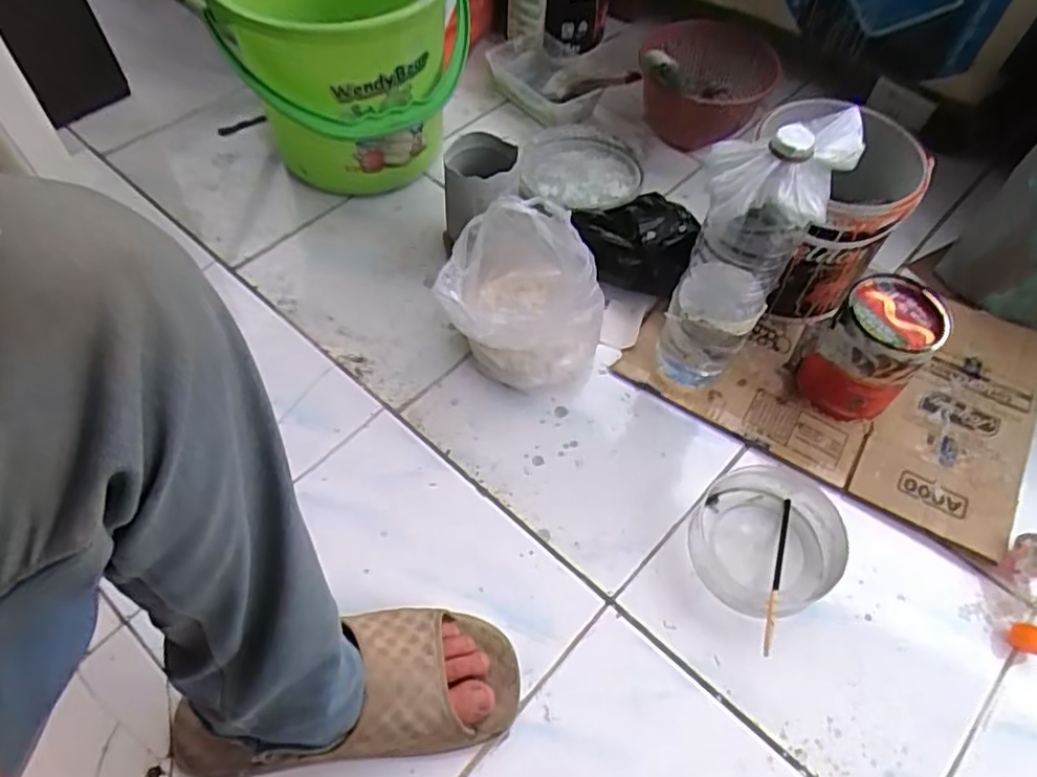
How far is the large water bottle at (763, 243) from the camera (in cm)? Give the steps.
Opposite edges: (847, 104), (684, 387)
Physical size ≈ 31.8 cm
Size in pixels = √((847 - 684)² + (387 - 104)²) = 327 px
Focal length ≈ 690 px
Distance from the camera = focal length · physical size / size in pixels = 690 · 31.8 / 327 = 67.1 cm
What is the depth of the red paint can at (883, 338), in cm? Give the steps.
Opposite edges: (924, 285), (814, 406)
Physical size ≈ 17.6 cm
Size in pixels = √((924 - 814)² + (406 - 285)²) = 164 px
Distance from the camera = focal length · physical size / size in pixels = 690 · 17.6 / 164 = 74.0 cm
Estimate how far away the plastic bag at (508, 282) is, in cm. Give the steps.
Opposite edges: (515, 195), (516, 390)
Physical size ≈ 20.5 cm
Size in pixels = √((516 - 515)² + (390 - 195)²) = 195 px
Distance from the camera = focal length · physical size / size in pixels = 690 · 20.5 / 195 = 72.5 cm
